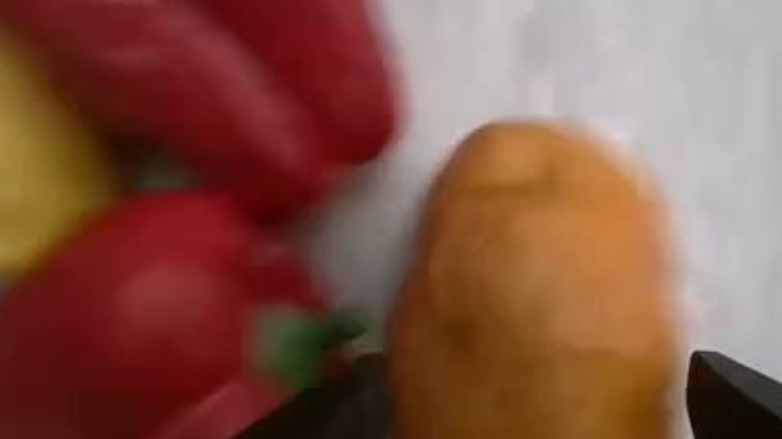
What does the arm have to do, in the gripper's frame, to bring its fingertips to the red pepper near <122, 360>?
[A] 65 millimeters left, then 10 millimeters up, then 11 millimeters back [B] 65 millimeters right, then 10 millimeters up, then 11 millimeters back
A
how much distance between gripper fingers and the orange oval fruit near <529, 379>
2 millimeters
